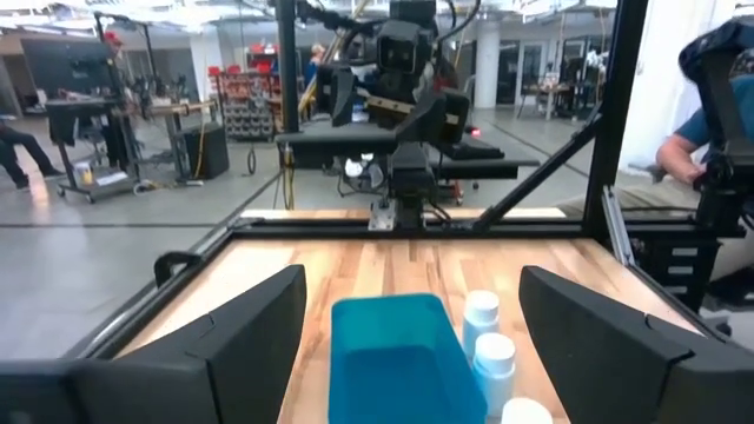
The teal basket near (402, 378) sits 367 millimetres from the gripper's fingertips.
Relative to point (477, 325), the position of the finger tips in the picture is higher.
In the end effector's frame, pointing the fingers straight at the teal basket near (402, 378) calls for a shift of 14 millimetres right and 268 millimetres down.
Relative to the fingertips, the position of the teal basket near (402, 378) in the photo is lower.
